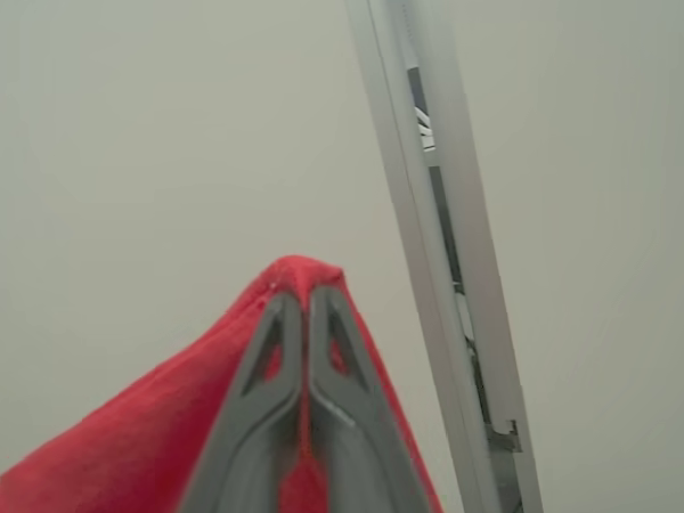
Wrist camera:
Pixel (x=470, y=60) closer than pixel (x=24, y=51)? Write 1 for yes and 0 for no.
1
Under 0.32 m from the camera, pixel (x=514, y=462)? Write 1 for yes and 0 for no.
0
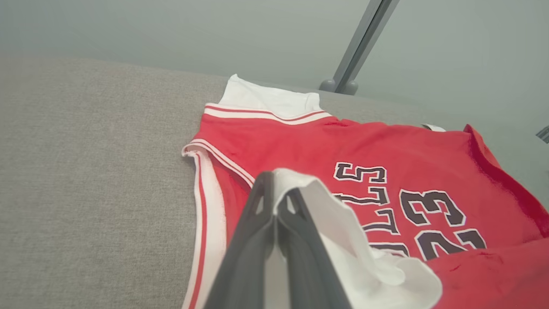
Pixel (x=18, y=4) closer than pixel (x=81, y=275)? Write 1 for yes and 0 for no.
0
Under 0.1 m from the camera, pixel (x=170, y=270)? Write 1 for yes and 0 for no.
0
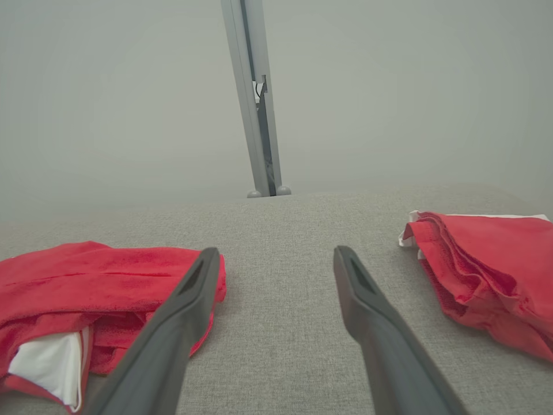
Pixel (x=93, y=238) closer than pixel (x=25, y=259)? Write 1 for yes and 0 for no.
0
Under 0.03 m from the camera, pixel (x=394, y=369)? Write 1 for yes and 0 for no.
0
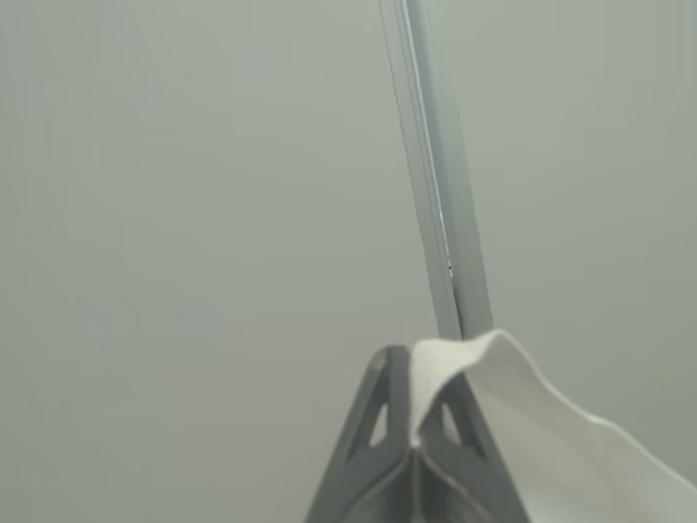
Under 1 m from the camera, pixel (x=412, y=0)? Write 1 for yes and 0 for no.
1
